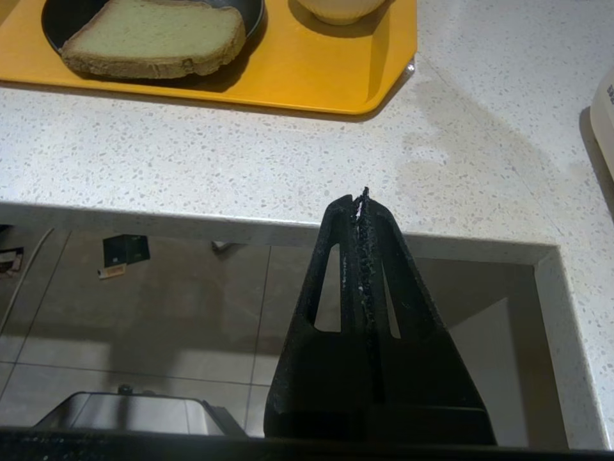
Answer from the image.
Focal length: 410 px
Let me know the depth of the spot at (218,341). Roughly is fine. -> 112 cm or so.
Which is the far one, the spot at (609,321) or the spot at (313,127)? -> The spot at (313,127), by depth.
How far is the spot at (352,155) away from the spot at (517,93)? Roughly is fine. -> I'd say 17 cm.
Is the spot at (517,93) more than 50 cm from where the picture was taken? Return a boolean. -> false
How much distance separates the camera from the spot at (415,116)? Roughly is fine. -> Its depth is about 36 cm.
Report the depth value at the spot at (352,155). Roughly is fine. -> 34 cm from the camera.
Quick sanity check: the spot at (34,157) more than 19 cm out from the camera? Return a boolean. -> true
